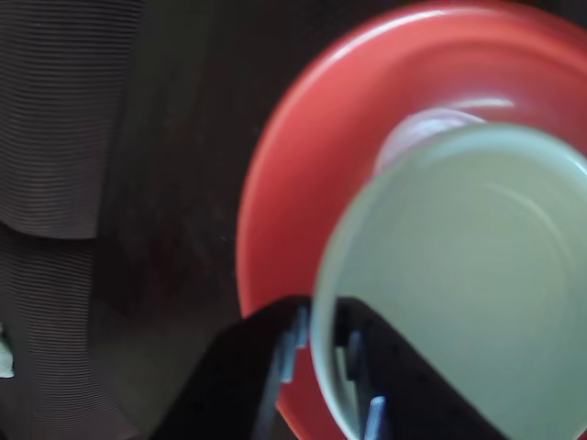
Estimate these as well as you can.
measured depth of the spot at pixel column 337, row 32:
0.180 m
